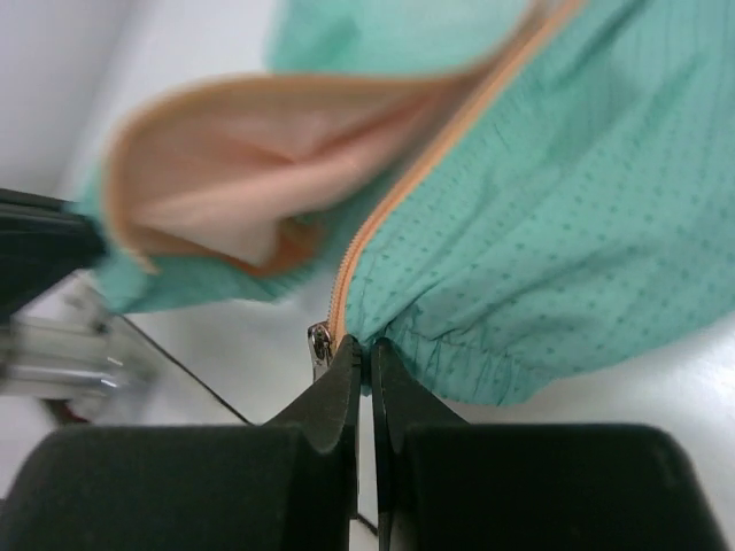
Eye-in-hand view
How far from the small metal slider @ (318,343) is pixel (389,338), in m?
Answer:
0.022 m.
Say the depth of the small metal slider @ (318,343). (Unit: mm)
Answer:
142 mm.
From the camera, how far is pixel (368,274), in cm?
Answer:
14.4 cm.
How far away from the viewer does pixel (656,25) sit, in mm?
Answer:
185 mm.
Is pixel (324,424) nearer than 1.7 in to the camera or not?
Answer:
No.
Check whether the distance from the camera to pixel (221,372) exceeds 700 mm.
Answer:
No.
